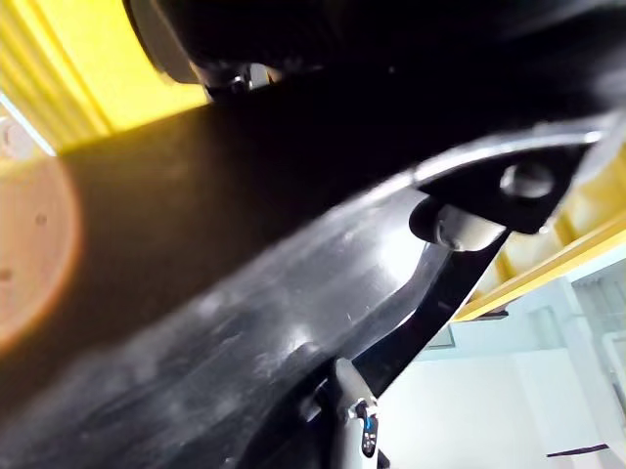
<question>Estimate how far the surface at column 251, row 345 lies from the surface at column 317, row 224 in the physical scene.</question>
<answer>6.7 centimetres</answer>
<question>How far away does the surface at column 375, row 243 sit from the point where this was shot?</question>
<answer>11.3 centimetres</answer>
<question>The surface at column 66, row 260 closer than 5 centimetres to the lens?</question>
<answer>No</answer>
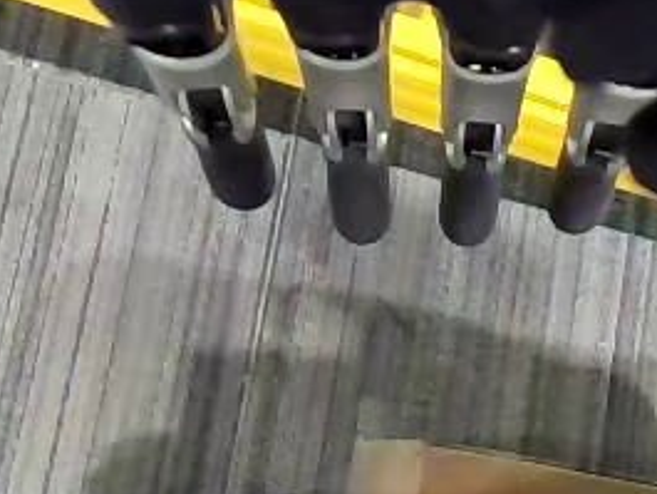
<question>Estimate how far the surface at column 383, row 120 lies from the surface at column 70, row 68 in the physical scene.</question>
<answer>50.8 centimetres</answer>
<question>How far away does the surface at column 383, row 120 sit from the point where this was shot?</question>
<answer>17.1 centimetres</answer>
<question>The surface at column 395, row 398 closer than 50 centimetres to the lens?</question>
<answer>No</answer>
